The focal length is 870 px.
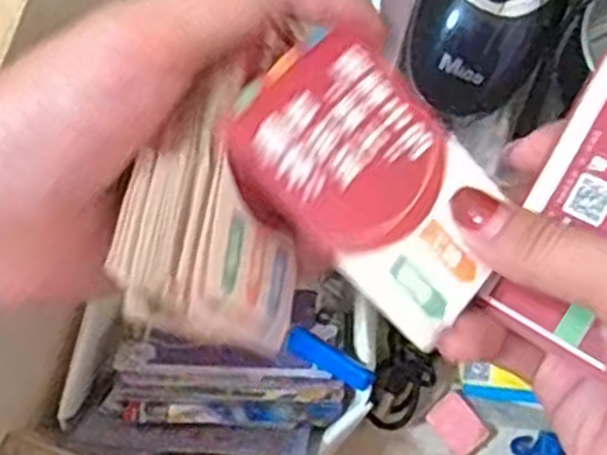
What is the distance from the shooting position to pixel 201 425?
34.6cm

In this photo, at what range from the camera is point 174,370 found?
35.0cm

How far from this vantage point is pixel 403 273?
22.7cm

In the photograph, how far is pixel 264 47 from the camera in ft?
0.75

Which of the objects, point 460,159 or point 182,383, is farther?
point 182,383

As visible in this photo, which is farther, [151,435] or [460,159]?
[151,435]

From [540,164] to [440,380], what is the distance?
6.09 inches

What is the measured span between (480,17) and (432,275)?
16.4cm

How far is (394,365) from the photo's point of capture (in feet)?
1.20

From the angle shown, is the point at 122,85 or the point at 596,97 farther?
the point at 596,97

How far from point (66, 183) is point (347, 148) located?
7.1cm

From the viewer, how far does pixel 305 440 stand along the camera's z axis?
340 millimetres

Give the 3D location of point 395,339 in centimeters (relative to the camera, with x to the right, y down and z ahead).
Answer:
(3.9, 4.7, 36.4)

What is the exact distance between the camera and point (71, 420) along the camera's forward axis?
0.35 metres

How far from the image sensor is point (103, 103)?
20.6 centimetres

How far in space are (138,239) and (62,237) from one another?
0.067 ft

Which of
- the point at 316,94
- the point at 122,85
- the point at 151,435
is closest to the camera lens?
the point at 122,85

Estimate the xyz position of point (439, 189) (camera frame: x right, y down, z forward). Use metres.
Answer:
(0.037, -0.010, 0.235)

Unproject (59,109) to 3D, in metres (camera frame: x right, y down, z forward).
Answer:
(-0.055, -0.027, 0.203)

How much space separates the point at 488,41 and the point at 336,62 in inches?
5.76

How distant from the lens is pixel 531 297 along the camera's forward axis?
23.6 cm

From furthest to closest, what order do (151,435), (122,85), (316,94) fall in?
(151,435) > (316,94) > (122,85)
